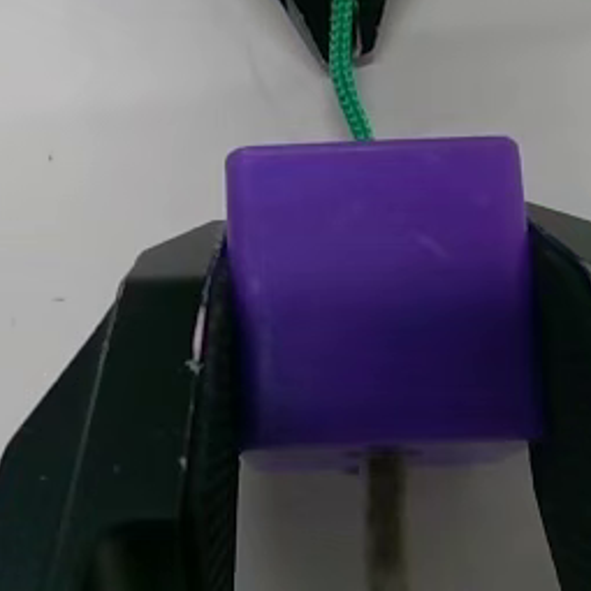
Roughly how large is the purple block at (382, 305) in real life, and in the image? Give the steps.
Physical size ≈ 2.7 cm
Edges: (373, 142), (390, 447)
Size in pixels = sqrt((390 - 373)^2 + (447 - 142)^2) = 305 px
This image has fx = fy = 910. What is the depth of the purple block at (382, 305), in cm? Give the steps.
Distance from the camera = focal length * physical size / size in pixels = 910 * 2.7 / 305 = 8.1 cm
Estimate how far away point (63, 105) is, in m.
0.12
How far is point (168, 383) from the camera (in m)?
0.07
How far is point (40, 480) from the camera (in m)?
0.06
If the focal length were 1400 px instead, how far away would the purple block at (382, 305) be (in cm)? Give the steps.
Distance from the camera = focal length * physical size / size in pixels = 1400 * 2.7 / 305 = 12.4 cm
